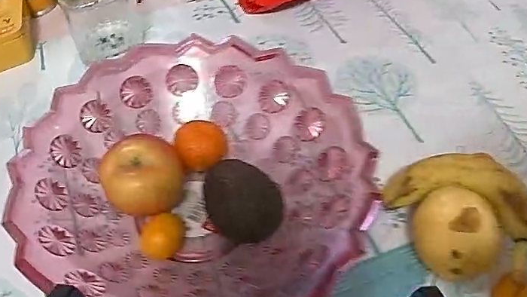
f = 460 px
Operator: Which would survive longer if the image were gradually cropped from the left: the apple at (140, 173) or the dark avocado?
Robot: the dark avocado
Operator: If tape were laid horizontally from the left edge of the picture, which would it reach only using more tape, the apple or the dark avocado?
Robot: the dark avocado
